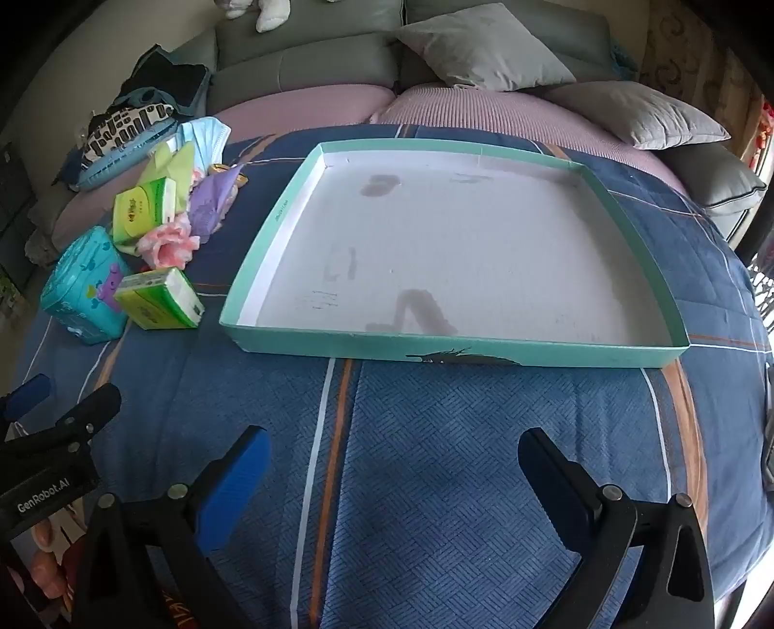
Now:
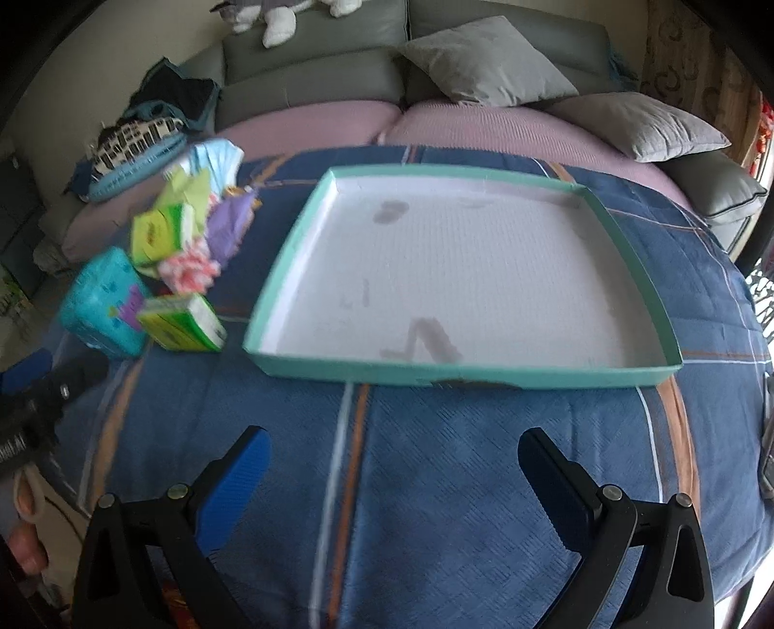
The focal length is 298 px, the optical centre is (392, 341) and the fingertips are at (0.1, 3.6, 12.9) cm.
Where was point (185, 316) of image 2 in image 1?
[161, 291]
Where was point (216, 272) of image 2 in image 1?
[195, 246]
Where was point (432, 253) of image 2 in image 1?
[424, 225]
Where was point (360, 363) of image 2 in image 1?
[344, 335]
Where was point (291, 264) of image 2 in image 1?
[275, 237]
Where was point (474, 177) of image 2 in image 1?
[469, 153]
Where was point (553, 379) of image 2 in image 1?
[556, 356]
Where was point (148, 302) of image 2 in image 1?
[126, 279]
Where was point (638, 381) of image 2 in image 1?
[644, 362]
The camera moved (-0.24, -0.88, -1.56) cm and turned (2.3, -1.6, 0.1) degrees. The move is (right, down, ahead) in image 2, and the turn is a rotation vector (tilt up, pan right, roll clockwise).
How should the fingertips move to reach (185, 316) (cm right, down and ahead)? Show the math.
Same point in image 1: (161, 291)
Lens distortion: too large to triangulate
Depth: about 16.5 cm
Right of the camera: about -13.9 cm
Down from the camera: about -1.7 cm
From the fingertips = (right, down, depth) - fingertips = (-13.9, -1.7, 16.5) - (0.1, 3.6, 12.9) = (-14.0, -5.3, 3.6) cm
Between the fingers? no
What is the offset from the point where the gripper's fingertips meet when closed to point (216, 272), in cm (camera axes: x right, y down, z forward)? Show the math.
Same point in image 1: (195, 246)
Lens distortion: too large to triangulate
Depth: about 21.0 cm
Right of the camera: about -14.5 cm
Down from the camera: about -5.7 cm
From the fingertips = (right, down, depth) - fingertips = (-14.5, -5.7, 21.0) - (0.1, 3.6, 12.9) = (-14.6, -9.3, 8.1) cm
Between the fingers? no
